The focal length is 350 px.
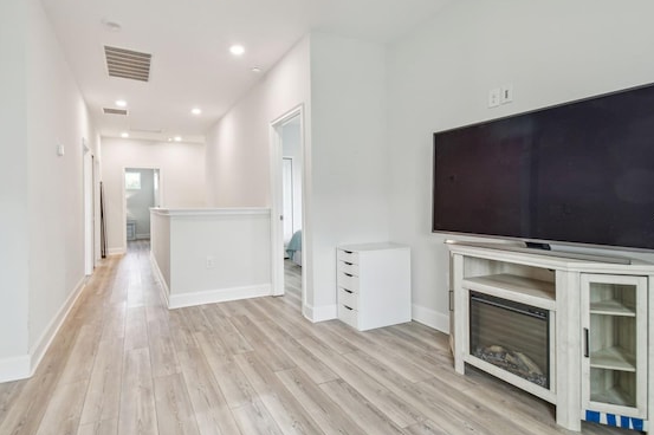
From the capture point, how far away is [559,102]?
2093 millimetres

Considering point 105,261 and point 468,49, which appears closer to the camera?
point 468,49

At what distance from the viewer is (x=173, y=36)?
323 centimetres

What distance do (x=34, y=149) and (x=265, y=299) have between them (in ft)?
8.13

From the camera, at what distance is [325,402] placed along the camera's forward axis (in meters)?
1.88

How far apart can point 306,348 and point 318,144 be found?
5.77ft

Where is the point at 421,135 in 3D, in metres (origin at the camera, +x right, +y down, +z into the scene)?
(0.84, -0.73, 3.09)

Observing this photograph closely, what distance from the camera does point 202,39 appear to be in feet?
10.9

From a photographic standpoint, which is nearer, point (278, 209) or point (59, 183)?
point (59, 183)

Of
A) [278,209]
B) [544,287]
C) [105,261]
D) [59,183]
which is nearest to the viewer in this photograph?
[544,287]

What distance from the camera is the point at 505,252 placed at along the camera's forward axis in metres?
1.92

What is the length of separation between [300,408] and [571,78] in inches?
95.1

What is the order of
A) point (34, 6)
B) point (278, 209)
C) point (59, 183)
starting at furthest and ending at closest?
point (278, 209) > point (59, 183) > point (34, 6)

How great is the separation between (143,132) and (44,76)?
5.14m

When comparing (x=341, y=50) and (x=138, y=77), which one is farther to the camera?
(x=138, y=77)

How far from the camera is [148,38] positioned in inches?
129

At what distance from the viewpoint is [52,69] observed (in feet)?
9.83

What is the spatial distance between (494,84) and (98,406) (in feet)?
10.5

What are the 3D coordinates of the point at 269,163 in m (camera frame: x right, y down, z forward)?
(-0.70, -0.65, 4.17)

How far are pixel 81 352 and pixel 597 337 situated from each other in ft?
10.8

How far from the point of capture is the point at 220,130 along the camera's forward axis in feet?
21.2

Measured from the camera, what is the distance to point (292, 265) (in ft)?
19.6

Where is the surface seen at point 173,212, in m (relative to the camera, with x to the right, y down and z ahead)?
(-1.61, -0.05, 3.59)
